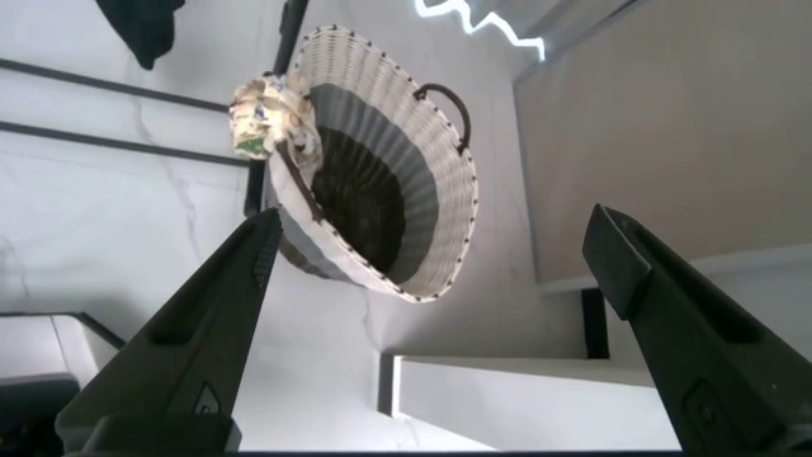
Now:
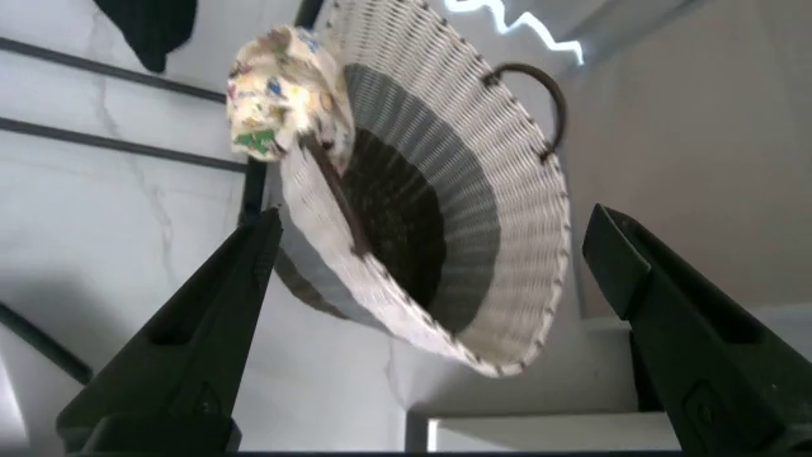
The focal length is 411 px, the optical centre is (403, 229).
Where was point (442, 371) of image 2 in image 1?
[410, 322]
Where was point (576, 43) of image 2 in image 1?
[539, 40]
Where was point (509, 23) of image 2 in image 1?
[474, 24]
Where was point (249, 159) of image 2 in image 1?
[249, 158]
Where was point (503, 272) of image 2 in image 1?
[438, 236]
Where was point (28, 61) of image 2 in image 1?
[85, 88]
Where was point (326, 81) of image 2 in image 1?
[291, 108]
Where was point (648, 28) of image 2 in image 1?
[591, 31]
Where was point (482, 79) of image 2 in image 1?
[414, 95]
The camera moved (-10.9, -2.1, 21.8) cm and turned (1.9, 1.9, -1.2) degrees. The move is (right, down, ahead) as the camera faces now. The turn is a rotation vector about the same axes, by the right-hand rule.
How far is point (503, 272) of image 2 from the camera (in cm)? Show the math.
Match in image 1: (438, 236)
Lens distortion: small
Without the rotation = (438, 236) rotated by (-1.9, -1.9, 1.2) degrees = (424, 250)
Disparity in x = 424 − 503 = -79 px
Pixels from centre = 424 − 403 = 21 px
Depth = (focal length × move right − pixels from centre × move ahead) / disparity = (411 × (-10.9) − 21 × 21.8) / (-79) = (-4479.9 − 457.8) / (-79) = -4937.7 / (-79) = 62.5 cm
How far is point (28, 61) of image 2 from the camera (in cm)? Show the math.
Match in image 1: (85, 88)
Lens distortion: too large to triangulate
Estimated depth ≈ 68.2 cm
